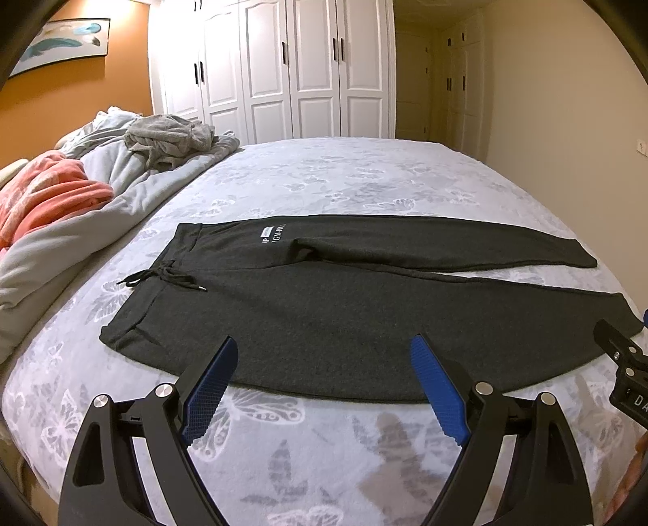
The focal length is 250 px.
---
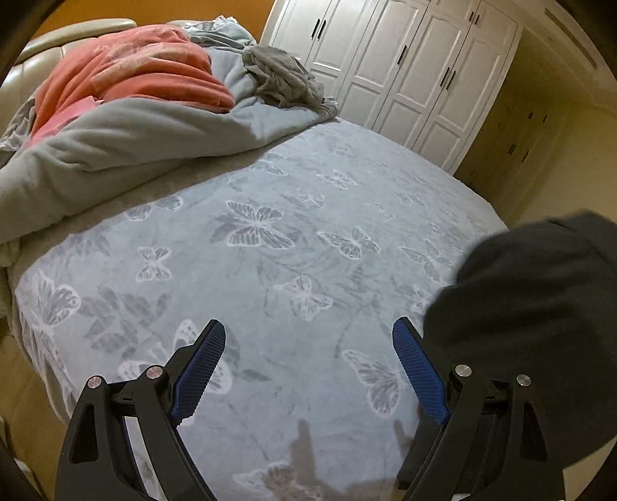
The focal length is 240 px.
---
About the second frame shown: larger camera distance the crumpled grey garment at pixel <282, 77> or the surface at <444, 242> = the crumpled grey garment at pixel <282, 77>
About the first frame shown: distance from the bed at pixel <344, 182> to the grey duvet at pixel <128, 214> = 622 mm
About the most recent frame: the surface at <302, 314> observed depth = 302 mm
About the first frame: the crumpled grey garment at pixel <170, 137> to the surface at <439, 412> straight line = 1324 mm
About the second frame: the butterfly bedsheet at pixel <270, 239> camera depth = 383 mm
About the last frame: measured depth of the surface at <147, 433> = 41 mm
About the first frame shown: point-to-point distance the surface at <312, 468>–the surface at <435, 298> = 232 mm
